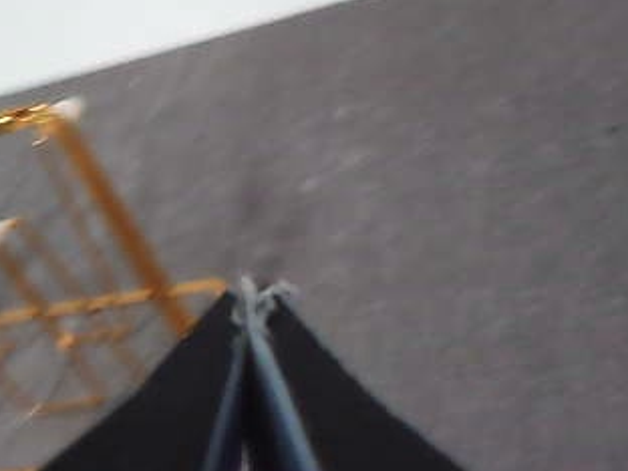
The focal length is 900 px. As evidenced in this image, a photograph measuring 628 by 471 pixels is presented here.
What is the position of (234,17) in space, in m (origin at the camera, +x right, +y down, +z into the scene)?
(-0.072, -0.200, 0.813)

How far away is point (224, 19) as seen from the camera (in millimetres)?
815

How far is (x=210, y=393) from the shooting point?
9.8 centimetres

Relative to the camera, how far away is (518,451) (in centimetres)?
39.3

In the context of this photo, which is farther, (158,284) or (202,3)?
(202,3)

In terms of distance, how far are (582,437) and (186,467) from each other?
1.093 ft

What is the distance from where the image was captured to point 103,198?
424mm

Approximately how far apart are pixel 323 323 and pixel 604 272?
0.142m

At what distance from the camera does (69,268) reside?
1.976ft

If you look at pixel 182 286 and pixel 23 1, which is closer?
pixel 182 286

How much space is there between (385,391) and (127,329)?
0.172 meters

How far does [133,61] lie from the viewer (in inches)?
32.73

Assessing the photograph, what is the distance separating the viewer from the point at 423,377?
1.438 feet

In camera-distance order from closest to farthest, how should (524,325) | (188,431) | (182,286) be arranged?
(188,431), (524,325), (182,286)

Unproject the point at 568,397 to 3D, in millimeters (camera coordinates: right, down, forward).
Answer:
(108, 68, 405)

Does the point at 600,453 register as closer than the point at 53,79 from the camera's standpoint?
Yes

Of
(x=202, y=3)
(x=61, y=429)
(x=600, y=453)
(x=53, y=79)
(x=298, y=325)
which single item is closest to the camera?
(x=298, y=325)

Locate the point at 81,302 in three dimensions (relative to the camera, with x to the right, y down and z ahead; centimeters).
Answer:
(-14.3, 4.2, 55.9)

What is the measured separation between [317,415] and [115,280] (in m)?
0.498

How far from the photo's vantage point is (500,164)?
539 mm

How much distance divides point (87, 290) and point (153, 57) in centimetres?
32.1

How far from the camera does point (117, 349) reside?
1.707 feet

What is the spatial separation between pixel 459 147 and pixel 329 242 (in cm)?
10.4
